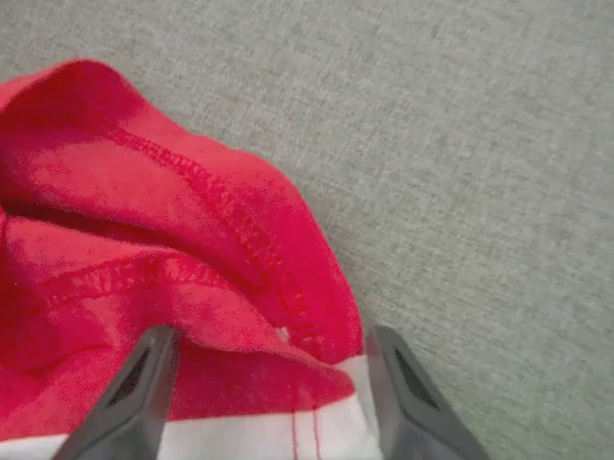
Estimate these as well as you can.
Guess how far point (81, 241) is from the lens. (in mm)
104 mm.
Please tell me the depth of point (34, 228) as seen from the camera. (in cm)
10 cm.
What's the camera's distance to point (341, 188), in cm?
13 cm.
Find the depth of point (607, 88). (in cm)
14 cm.
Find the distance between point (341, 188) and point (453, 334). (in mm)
45 mm.
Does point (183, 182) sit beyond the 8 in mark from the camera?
No.
